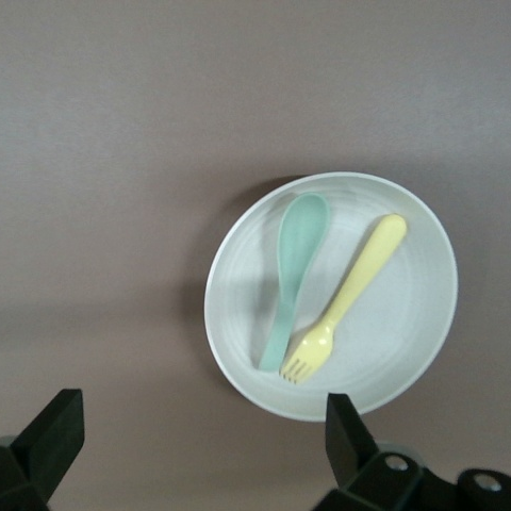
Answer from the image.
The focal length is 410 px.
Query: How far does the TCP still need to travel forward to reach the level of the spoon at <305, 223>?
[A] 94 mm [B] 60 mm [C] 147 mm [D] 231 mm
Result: C
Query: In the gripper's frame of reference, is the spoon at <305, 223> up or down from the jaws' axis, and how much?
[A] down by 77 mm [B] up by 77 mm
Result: B
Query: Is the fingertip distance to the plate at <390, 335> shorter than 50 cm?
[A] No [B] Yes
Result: B
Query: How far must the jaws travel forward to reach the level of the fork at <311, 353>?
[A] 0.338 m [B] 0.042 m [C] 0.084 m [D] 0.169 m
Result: D
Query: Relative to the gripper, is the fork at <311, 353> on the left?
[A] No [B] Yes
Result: A
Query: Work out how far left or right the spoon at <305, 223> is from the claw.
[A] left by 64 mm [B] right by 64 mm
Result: B
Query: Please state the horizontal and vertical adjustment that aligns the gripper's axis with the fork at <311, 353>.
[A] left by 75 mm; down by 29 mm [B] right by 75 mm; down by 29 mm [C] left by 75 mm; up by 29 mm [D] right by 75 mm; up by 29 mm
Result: B
